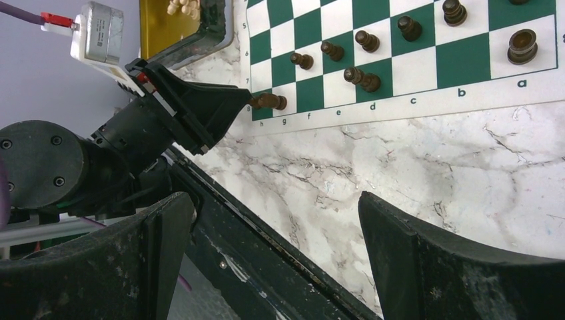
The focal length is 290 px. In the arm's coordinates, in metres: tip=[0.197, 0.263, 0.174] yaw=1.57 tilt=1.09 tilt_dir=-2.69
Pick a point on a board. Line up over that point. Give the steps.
Board: pixel (448, 73)
Where the gripper would land: (389, 186)
Error right in the picture ≈ 0.054 m
Error up in the picture ≈ 0.094 m
Picture right, in the arm's axes = (cos(yaw), sin(yaw)) = (cos(1.57), sin(1.57)) = (0.001, 1.000)
Picture up, in the arm's axes = (-sin(yaw), cos(yaw)) = (-1.000, 0.001)
Move = error right × picture right + error up × picture up = 0.054 × (0.001, 1.000) + 0.094 × (-1.000, 0.001) = (-0.094, 0.054) m
New position = tip + move = (0.197, 0.263) + (-0.094, 0.054) = (0.103, 0.317) m
Length of the move = √((-0.094)² + 0.054²) = 0.108 m
Lined up before moving (within 0.02 m)? 0.108 ≥ 0.02, so no
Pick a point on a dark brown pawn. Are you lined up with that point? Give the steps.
Dark brown pawn: pixel (332, 50)
Where the gripper would land: (389, 186)
Error right in the picture ≈ -0.043 m
Error up in the picture ≈ 0.136 m
Picture right, in the arm's axes = (cos(yaw), sin(yaw)) = (cos(1.57), sin(1.57)) = (0.001, 1.000)
Picture up, in the arm's axes = (-sin(yaw), cos(yaw)) = (-1.000, 0.001)
Move = error right × picture right + error up × picture up = -0.043 × (0.001, 1.000) + 0.136 × (-1.000, 0.001) = (-0.136, -0.043) m
New position = tip + move = (0.197, 0.263) + (-0.136, -0.043) = (0.061, 0.220) m
Length of the move = √((-0.136)² + (-0.043)²) = 0.143 m
Lined up (within 0.02 m)? 0.143 ≥ 0.02, so no
